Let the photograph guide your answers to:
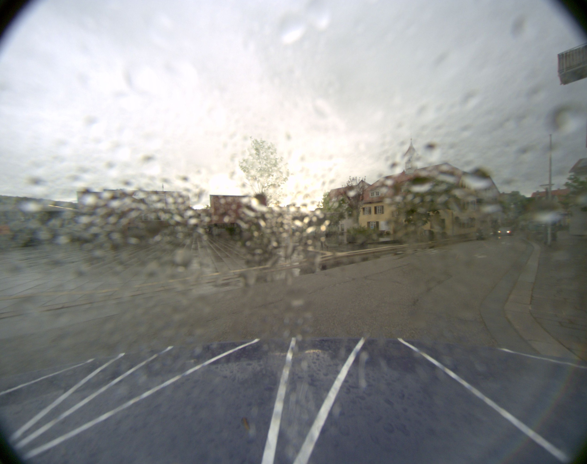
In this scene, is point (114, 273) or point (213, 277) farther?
point (114, 273)

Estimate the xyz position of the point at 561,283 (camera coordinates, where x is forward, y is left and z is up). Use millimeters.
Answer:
(6134, -7928, -1456)

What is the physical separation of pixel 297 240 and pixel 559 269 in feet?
46.7

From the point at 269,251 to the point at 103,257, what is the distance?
10.4 m

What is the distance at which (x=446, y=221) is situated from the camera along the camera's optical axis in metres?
31.5

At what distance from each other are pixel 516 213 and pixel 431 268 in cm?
7223

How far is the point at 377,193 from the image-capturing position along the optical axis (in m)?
41.2

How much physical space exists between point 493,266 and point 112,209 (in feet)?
193

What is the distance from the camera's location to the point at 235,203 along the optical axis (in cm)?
5164

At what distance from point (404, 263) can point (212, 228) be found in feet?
191

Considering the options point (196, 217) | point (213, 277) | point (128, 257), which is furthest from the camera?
point (196, 217)

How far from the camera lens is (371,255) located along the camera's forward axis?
45.5 ft

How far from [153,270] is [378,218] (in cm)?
3893

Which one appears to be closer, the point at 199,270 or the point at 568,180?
the point at 199,270

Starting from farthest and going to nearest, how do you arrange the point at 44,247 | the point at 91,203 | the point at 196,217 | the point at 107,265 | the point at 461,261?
1. the point at 196,217
2. the point at 91,203
3. the point at 44,247
4. the point at 461,261
5. the point at 107,265

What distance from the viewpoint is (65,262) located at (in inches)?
433

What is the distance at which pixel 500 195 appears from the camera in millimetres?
70159

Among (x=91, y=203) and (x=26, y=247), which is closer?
(x=26, y=247)

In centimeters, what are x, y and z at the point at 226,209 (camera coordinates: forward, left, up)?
(5077, 1683, 602)

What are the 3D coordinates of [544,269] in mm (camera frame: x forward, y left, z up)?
(8326, -10073, -1406)

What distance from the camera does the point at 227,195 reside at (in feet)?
166

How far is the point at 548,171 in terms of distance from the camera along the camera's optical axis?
14985mm

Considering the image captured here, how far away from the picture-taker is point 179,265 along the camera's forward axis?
1009 cm
